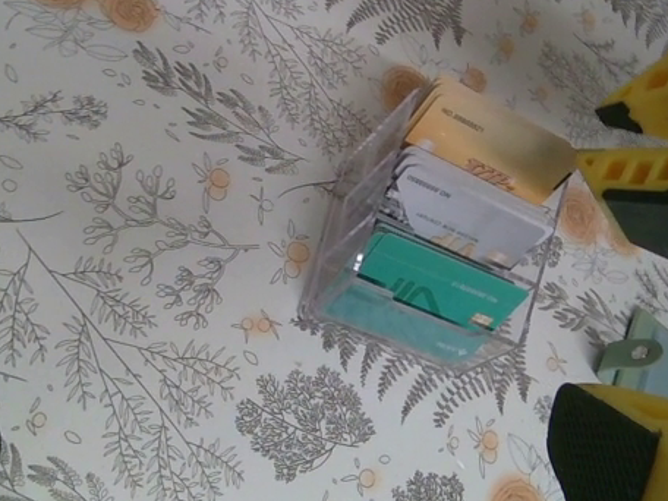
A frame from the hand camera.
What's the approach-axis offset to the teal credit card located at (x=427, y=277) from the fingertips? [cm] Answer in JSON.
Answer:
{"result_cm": 16.6}
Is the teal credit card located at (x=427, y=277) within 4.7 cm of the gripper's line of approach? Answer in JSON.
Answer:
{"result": false}
